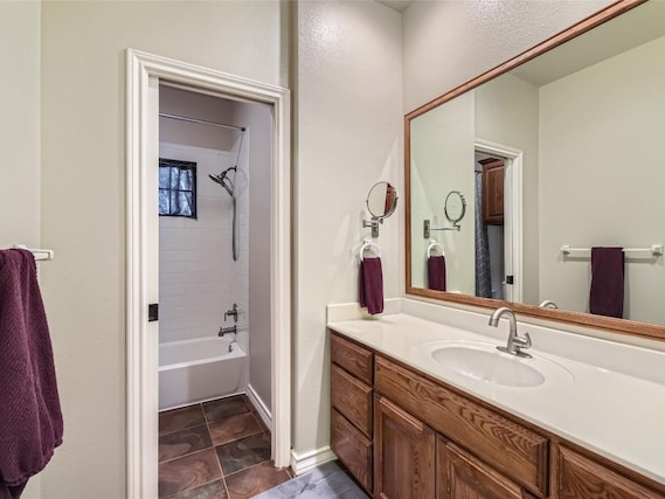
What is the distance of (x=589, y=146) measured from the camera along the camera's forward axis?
1176 mm

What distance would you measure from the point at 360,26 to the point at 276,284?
1.63 meters

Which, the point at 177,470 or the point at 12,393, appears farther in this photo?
the point at 177,470

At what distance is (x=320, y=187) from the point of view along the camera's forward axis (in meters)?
1.77

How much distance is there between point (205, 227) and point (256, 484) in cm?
228

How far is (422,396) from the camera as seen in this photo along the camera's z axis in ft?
3.68

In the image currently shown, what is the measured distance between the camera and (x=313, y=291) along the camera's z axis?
176cm

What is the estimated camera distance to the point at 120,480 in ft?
4.66

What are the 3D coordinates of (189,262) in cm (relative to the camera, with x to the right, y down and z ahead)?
(-139, 13, 309)

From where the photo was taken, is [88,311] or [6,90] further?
[88,311]

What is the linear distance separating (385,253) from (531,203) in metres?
0.87

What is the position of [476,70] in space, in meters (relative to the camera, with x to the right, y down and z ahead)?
(0.74, -0.92, 1.57)

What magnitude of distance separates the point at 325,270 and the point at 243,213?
148 cm

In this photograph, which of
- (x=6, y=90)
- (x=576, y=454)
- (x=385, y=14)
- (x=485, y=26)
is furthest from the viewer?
(x=385, y=14)

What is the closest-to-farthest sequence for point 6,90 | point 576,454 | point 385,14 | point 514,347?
point 576,454
point 6,90
point 514,347
point 385,14

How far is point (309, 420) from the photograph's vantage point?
1.75 m

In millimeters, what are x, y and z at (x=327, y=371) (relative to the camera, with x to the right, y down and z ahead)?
(-24, 701, 1791)

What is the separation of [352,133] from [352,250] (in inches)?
27.7

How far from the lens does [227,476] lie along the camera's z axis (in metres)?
1.70

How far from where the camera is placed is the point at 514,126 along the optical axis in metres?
1.44

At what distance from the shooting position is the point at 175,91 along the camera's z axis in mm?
2892

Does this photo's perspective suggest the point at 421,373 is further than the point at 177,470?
No

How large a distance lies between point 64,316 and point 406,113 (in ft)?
6.84
